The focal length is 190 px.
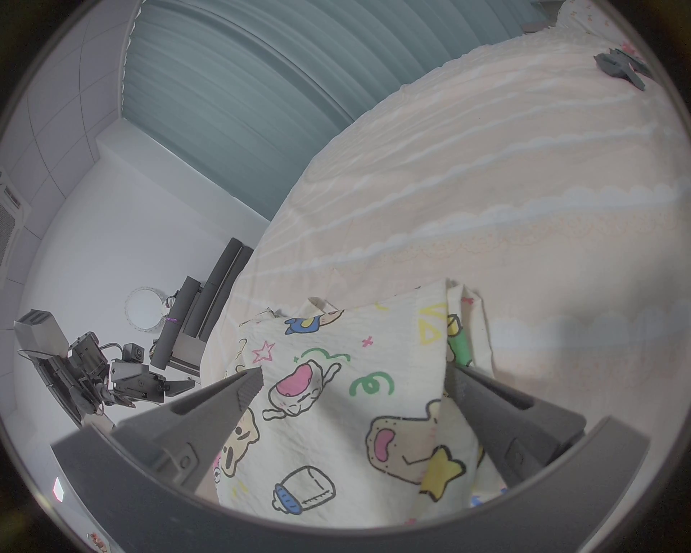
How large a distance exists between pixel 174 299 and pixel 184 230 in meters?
0.777

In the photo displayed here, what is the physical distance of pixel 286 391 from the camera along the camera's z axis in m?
0.100

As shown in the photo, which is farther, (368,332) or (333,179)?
(333,179)

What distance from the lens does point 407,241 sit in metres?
0.155

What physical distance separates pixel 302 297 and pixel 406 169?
0.219 m

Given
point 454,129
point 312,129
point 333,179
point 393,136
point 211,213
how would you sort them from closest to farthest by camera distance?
1. point 454,129
2. point 393,136
3. point 333,179
4. point 312,129
5. point 211,213

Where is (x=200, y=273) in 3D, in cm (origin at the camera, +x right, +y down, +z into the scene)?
(-165.9, -4.4, 180.2)

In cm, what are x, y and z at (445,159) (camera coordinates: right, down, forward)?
(11.1, -12.9, 16.9)

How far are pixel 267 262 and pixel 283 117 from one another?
1369 millimetres

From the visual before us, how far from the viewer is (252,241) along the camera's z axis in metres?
2.132

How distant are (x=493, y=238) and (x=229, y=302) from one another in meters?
0.784

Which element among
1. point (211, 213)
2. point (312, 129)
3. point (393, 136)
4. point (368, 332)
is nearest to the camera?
point (368, 332)

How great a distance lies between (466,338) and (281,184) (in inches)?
80.26

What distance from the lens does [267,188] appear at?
1801 millimetres

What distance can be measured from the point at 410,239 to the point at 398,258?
0.020 m

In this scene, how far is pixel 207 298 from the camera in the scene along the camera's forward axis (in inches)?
67.21

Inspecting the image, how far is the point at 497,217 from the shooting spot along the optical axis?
0.331 ft

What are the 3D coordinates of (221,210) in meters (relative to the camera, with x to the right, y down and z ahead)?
(-1.465, -0.798, 1.892)

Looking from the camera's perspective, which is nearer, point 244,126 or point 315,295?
point 315,295

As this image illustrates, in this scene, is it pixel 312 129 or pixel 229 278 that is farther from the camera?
pixel 229 278

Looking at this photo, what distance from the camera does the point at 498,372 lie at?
0.222 feet

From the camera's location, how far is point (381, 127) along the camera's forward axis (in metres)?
0.419

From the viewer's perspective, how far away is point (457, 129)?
17.8 centimetres
